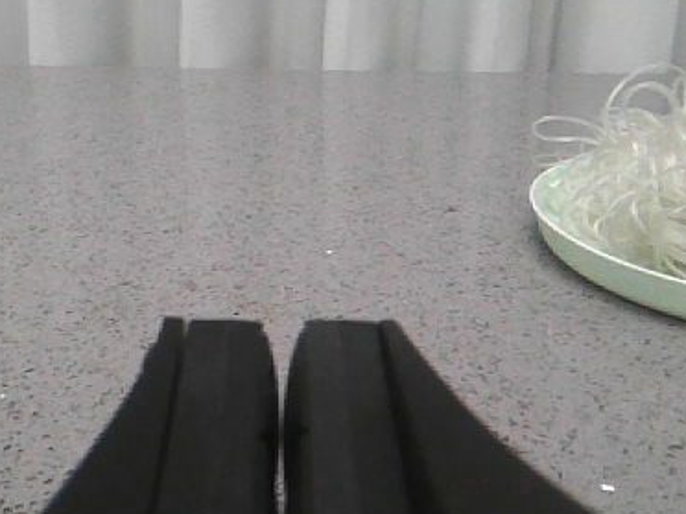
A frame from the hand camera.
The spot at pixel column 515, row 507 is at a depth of 7.7 centimetres.
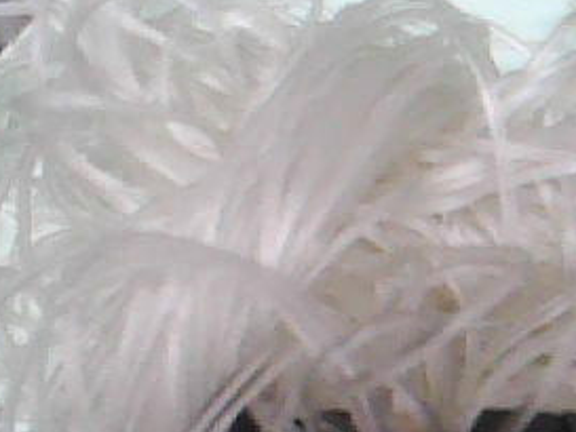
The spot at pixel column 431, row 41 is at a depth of 14.2 centimetres.
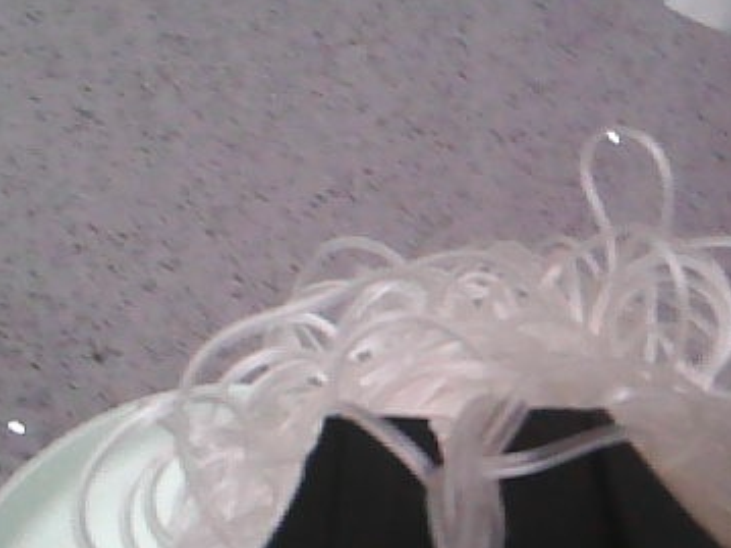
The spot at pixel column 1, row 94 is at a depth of 50.7 centimetres.
